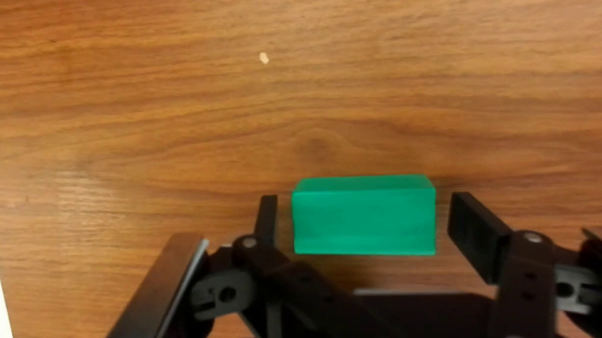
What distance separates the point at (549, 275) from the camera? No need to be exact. 0.09 m
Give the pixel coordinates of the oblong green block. (364, 221)
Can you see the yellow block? no
